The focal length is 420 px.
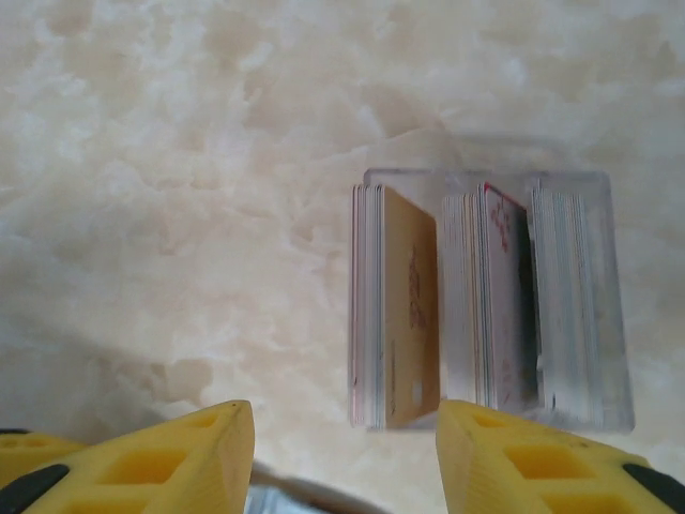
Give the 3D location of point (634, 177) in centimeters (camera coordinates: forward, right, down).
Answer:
(21.4, 15.0, -4.3)

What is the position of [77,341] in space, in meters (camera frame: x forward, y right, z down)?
(0.257, -0.163, 0.049)

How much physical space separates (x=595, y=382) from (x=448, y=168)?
129 millimetres

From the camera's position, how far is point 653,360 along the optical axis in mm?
198

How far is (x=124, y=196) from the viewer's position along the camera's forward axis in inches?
10.60

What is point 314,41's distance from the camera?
0.263 metres

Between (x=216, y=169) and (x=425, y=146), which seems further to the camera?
(x=216, y=169)

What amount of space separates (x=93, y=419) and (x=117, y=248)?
10.3 cm

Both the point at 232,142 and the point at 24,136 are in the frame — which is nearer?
the point at 232,142

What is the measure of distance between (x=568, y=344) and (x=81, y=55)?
1.158 ft

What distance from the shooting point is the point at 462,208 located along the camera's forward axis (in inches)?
6.22

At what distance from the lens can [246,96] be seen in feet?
0.870

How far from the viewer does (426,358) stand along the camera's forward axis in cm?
17.0

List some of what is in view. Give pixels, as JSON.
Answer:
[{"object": "clear slotted rack", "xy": [613, 375]}]

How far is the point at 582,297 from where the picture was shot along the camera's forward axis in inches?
6.26

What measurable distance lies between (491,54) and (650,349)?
0.177m

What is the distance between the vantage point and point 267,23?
272 mm
